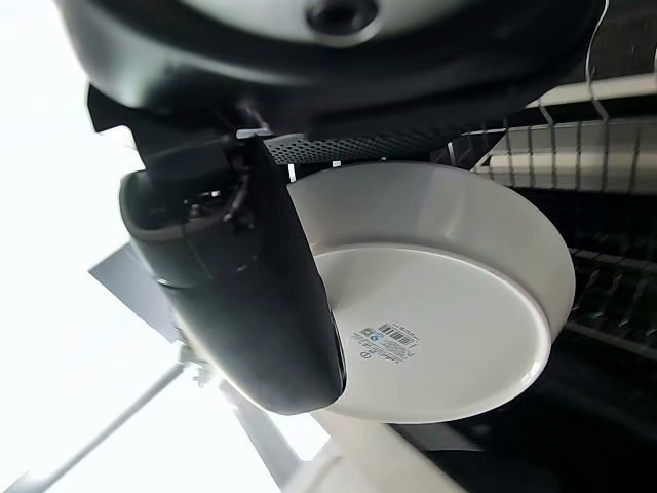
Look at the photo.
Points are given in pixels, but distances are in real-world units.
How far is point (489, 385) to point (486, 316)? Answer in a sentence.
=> The actual distance between point (489, 385) and point (486, 316) is close to 5.5 centimeters.
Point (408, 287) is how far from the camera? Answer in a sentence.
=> From the viewpoint of this photo, point (408, 287) is 12.5 centimeters away.
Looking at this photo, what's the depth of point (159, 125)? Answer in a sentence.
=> The distance from the camera to point (159, 125) comes out to 5.2 centimeters.
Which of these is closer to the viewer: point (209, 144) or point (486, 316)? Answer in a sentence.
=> Comparing how far point (209, 144) and point (486, 316) are from the camera, the nearer is point (209, 144).
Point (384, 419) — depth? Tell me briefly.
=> The distance from the camera to point (384, 419) is 20.8 centimeters.
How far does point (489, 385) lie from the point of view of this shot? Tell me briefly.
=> Along the camera's viewing axis, point (489, 385) is 16.0 centimeters out.
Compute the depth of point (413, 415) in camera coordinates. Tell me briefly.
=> From the lens, point (413, 415) is about 19.7 centimeters away.
